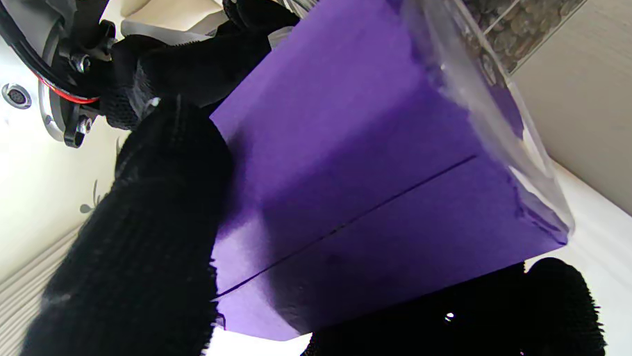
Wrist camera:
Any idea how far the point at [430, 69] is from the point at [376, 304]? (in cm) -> About 6.5 centimeters, straight-line.
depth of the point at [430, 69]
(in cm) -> Close to 6.2 centimeters.
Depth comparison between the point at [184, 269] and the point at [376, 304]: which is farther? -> The point at [376, 304], by depth.
